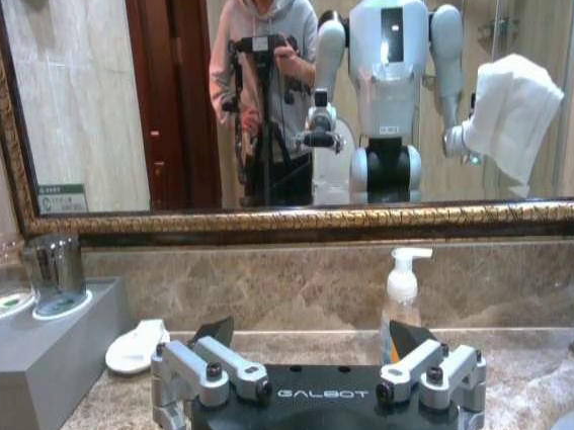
Question: How far does the surface at (263, 158) lie from the point of view of this shot? Answer in a sentence.
Answer: It's about 1.164 m away.

Question: How far does the surface at (414, 375) lie from the point of view of this shot? Answer in a sentence.
Answer: It's about 0.117 m away.

Question: How far does the surface at (160, 11) lie from the point of view of this shot? Answer in a sentence.
Answer: It's about 1.292 m away.

Question: How far does the surface at (227, 223) lie from the point of view of this shot? Answer in a sentence.
Answer: It's about 0.428 m away.

Question: How far does the surface at (377, 113) lie from the point of view of this shot? Answer in a sentence.
Answer: It's about 0.855 m away.

Question: How far does the surface at (409, 271) lie from the point of view of this shot? Answer in a sentence.
Answer: It's about 0.343 m away.

Question: Estimate the real-world distance between the surface at (21, 94) and the surface at (160, 11). Tell me briefly.
Answer: 0.870 m

Question: Estimate the distance between the camera and the surface at (21, 94). Answer in a sentence.
Answer: The surface at (21, 94) sits about 0.549 m away.

